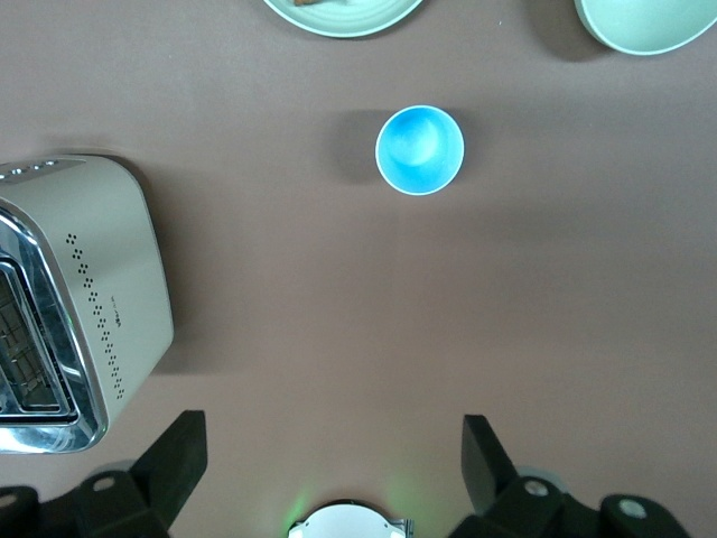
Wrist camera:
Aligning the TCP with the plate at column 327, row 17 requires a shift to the left.
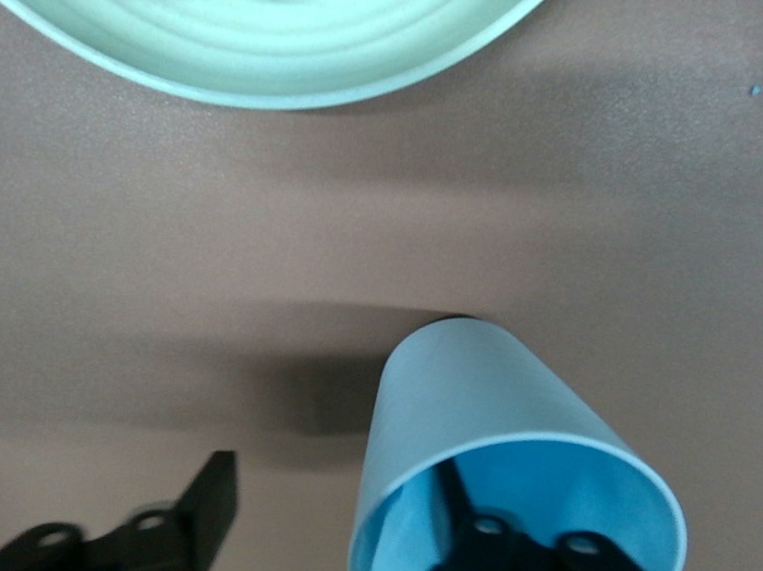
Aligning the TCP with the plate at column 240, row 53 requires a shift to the left.
